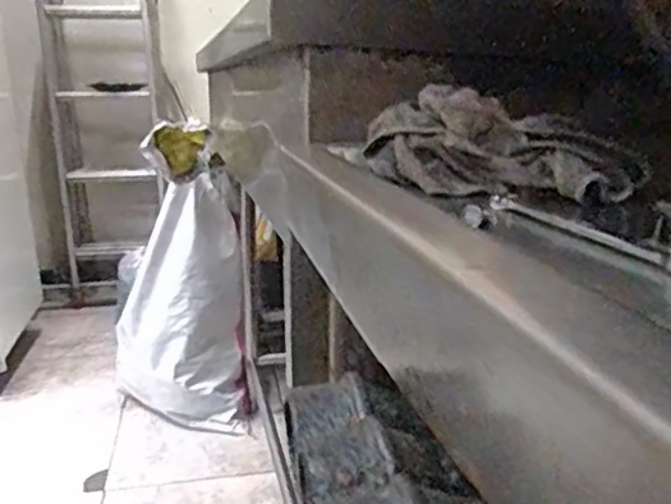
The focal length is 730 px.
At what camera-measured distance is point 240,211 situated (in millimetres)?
1722

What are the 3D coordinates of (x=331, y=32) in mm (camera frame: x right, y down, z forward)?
(-3, -163, 541)

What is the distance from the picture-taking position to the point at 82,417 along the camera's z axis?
1950mm

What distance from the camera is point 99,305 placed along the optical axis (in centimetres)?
283.9

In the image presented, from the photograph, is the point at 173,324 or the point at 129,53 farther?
the point at 129,53

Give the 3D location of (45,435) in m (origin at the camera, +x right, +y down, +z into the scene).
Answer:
(-0.745, 0.471, 1.911)

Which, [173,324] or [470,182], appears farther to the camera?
[173,324]

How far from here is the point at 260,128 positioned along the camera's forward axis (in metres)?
1.598

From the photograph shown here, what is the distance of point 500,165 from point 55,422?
180.5 cm

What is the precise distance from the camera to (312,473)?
0.204 meters

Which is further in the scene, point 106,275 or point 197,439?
point 106,275

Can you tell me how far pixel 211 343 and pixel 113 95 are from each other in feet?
4.441

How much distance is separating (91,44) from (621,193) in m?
2.618

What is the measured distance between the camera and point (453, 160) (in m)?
0.413

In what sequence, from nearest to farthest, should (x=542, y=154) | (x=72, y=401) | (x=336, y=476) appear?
(x=336, y=476), (x=542, y=154), (x=72, y=401)

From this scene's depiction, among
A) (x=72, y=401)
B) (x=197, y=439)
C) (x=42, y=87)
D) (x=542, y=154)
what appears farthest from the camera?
(x=42, y=87)

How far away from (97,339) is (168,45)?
1111 mm

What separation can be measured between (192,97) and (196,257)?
4.078ft

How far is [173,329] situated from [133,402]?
0.851ft

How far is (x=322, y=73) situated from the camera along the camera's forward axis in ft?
1.801

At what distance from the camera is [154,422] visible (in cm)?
183.8

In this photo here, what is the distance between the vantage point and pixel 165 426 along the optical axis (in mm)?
1817

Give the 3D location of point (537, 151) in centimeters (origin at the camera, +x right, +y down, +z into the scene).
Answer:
(11.3, -5.6, 40.4)
